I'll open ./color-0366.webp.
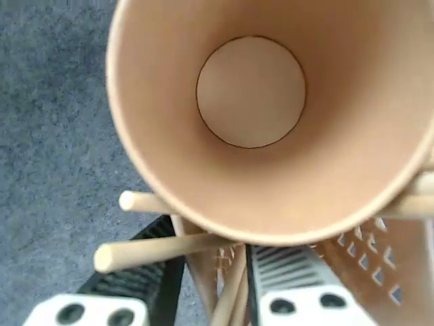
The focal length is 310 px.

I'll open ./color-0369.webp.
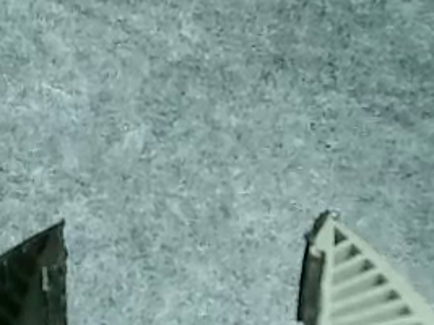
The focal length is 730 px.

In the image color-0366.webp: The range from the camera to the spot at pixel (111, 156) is 20.8cm.
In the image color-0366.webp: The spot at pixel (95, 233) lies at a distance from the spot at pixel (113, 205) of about 2.8cm.
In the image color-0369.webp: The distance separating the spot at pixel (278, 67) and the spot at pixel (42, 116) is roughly 6.4cm.
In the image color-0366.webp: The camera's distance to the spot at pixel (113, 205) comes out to 21.9cm.
